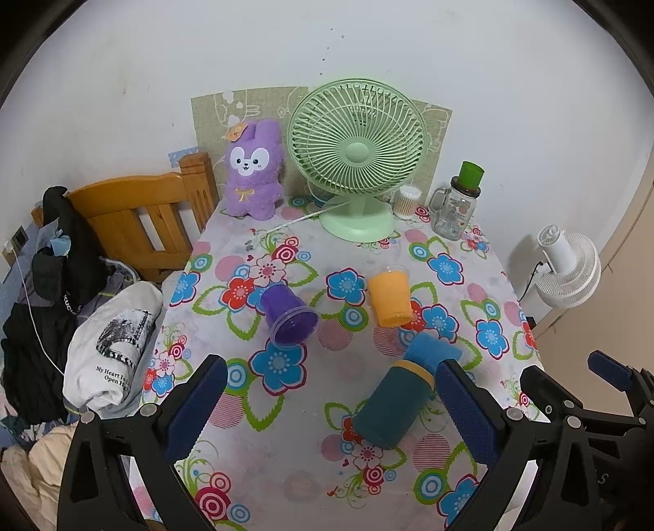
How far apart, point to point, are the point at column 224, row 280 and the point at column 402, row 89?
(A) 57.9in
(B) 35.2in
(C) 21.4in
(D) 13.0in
C
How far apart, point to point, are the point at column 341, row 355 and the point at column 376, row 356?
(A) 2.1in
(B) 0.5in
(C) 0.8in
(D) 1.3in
A
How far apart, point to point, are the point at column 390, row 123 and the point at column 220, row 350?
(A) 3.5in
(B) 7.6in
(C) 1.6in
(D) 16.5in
D
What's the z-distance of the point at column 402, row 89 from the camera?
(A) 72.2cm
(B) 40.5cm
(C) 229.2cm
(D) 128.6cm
B
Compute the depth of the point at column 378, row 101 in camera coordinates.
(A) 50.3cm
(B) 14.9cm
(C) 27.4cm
C
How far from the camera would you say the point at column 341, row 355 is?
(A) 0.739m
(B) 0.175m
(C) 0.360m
C
